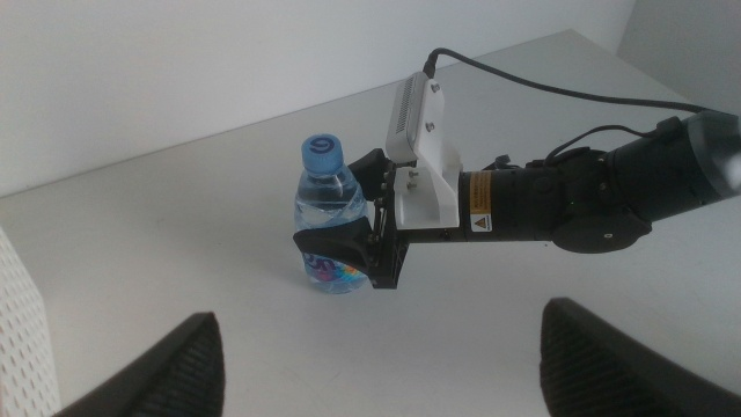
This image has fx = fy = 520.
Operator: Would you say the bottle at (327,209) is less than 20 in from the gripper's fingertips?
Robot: Yes
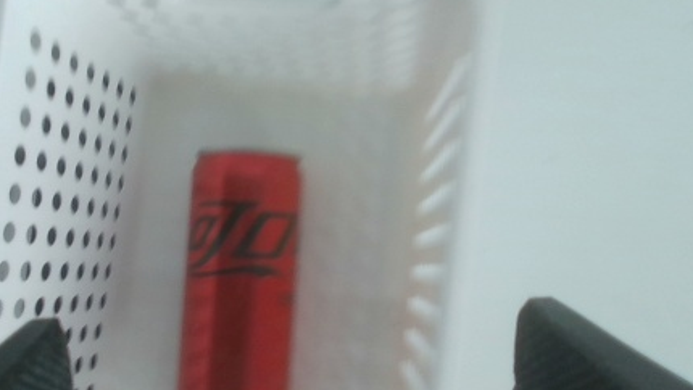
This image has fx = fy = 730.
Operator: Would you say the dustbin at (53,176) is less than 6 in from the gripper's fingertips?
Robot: No
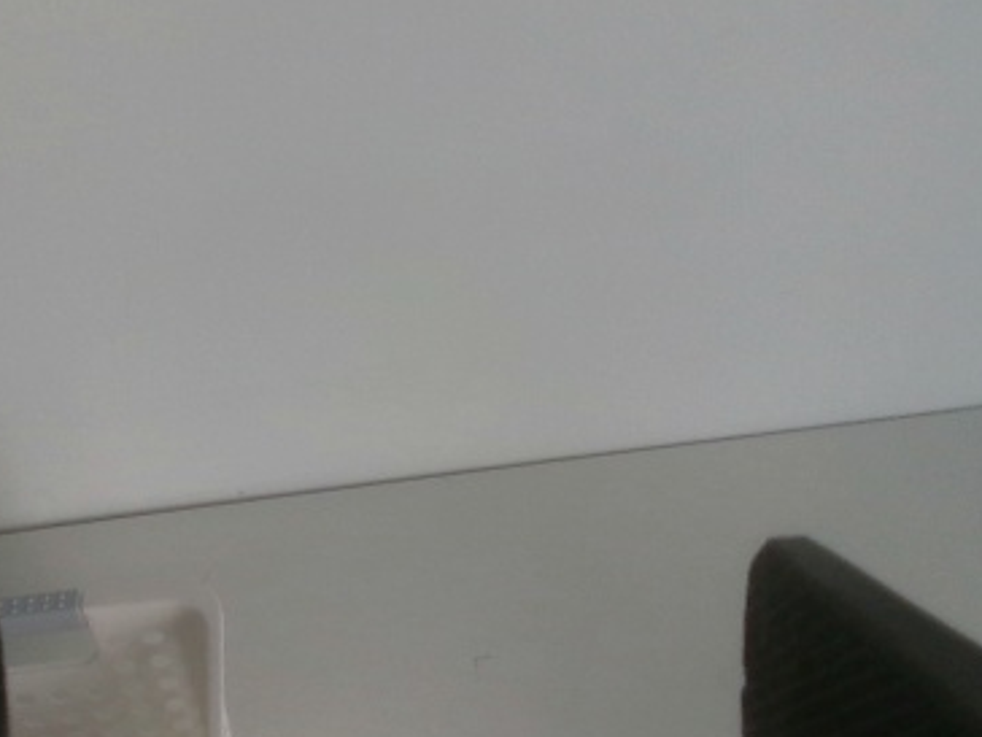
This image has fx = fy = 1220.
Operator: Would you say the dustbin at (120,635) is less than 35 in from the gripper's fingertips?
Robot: Yes
